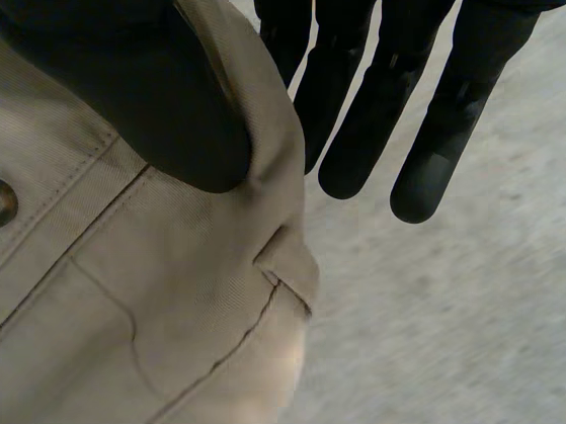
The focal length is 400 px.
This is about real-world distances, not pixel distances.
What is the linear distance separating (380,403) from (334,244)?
0.220 metres

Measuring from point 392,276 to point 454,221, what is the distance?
11.5 centimetres

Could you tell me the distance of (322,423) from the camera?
1.766 feet

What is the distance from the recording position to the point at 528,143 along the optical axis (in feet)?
1.775

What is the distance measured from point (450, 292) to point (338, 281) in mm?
150

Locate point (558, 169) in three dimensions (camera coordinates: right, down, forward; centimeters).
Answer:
(37.1, -5.7, 52.6)

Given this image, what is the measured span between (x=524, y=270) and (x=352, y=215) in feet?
0.777

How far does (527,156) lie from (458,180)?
0.097 metres

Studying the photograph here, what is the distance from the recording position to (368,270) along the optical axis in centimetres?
56.0

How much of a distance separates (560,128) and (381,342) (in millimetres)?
383

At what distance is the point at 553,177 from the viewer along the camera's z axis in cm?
52.6

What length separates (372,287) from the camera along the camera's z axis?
554mm

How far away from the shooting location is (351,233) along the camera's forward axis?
1.895 feet

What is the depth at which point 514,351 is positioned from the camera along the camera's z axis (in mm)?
500

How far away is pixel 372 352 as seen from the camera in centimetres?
53.8

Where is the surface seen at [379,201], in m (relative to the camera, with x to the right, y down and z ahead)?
(0.139, -0.015, 0.575)

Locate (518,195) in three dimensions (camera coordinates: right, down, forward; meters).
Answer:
(0.320, -0.022, 0.531)

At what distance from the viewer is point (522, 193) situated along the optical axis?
531 millimetres
